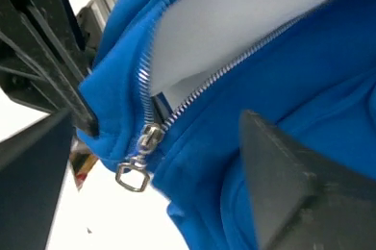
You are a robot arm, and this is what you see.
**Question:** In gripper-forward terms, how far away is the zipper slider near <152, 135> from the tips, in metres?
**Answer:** 0.011m.

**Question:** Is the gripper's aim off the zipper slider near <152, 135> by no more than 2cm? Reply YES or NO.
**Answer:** NO.

